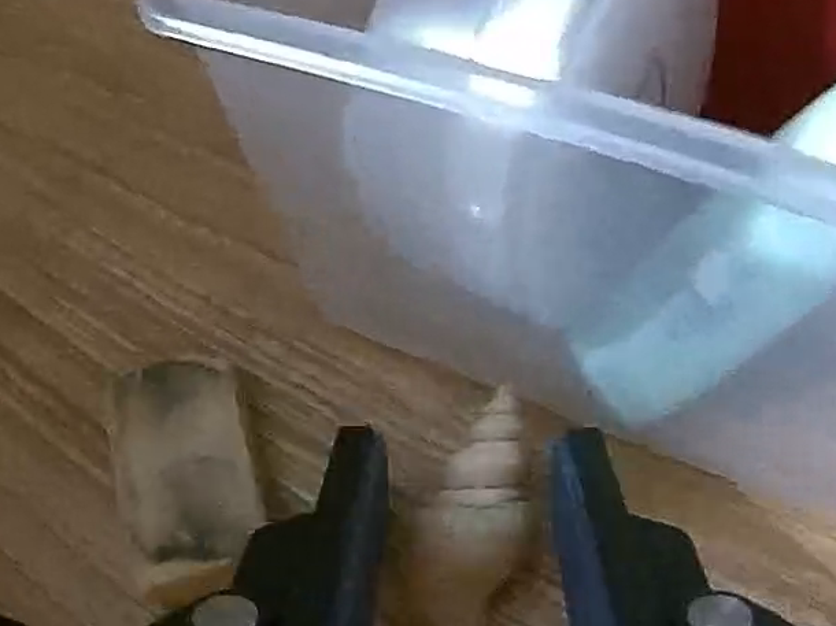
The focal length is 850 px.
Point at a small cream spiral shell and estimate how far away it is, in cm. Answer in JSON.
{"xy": [469, 532], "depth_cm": 12.3}
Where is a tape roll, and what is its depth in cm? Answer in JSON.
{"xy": [542, 52], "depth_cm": 10.0}
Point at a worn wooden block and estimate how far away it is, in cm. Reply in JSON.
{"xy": [185, 474], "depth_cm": 12.6}
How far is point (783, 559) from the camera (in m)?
0.121
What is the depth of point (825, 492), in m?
0.118
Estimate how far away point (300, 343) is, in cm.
15.3
